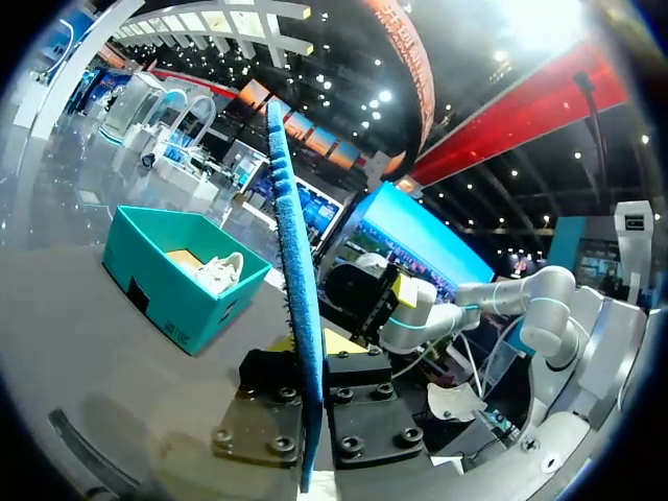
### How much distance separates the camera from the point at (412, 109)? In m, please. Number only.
3.79

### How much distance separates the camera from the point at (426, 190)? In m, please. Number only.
6.51

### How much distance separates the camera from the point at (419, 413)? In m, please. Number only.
1.66

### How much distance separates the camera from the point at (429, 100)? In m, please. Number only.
3.43

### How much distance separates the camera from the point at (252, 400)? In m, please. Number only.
0.06

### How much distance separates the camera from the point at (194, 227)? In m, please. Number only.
0.63

